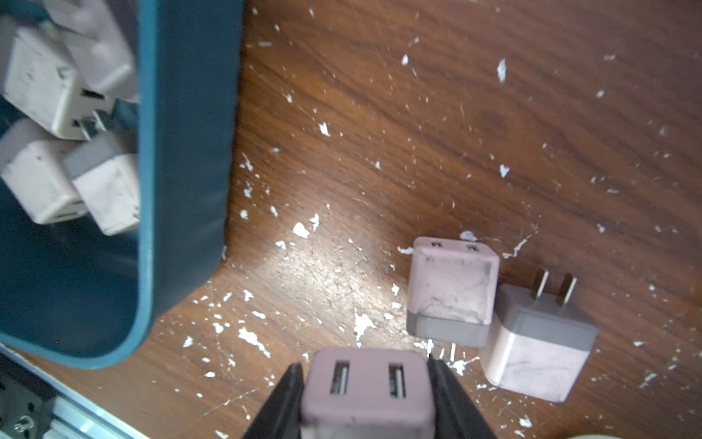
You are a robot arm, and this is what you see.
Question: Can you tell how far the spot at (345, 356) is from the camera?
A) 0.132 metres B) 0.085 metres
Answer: B) 0.085 metres

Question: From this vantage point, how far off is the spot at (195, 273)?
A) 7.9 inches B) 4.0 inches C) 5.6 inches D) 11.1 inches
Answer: C) 5.6 inches

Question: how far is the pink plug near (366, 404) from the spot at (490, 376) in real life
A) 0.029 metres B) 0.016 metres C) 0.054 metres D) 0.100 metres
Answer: D) 0.100 metres

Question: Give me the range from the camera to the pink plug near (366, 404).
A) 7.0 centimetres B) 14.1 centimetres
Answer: A) 7.0 centimetres

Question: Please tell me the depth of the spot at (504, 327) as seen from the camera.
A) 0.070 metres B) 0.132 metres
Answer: B) 0.132 metres

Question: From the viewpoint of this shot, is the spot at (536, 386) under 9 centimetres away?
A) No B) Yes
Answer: A) No

